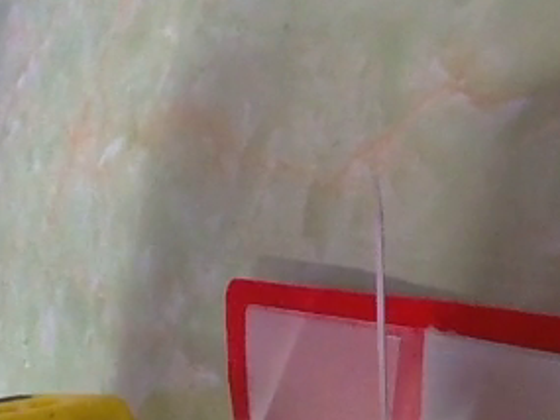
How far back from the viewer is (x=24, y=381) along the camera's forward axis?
416 millimetres

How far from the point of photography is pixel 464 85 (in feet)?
0.514

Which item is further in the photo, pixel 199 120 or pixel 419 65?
pixel 199 120

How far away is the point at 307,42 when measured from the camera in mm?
209

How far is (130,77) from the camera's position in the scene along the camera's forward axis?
31.8 cm

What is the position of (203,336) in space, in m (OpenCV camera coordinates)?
(-0.024, 0.041, 0.246)

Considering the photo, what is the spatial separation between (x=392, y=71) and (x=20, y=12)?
1.154 feet

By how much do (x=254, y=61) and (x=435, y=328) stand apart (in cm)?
11.3

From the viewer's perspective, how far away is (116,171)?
0.321 metres

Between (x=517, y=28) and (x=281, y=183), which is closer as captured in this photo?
(x=517, y=28)

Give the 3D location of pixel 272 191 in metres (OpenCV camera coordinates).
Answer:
(-0.002, -0.005, 0.218)

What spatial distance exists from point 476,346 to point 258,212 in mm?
97

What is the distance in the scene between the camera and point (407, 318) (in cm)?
15.7

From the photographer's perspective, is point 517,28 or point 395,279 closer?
point 517,28

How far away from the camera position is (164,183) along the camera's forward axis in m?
0.282

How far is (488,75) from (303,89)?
0.068m

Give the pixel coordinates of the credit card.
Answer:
[382,371]

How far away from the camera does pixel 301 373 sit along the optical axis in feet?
0.593
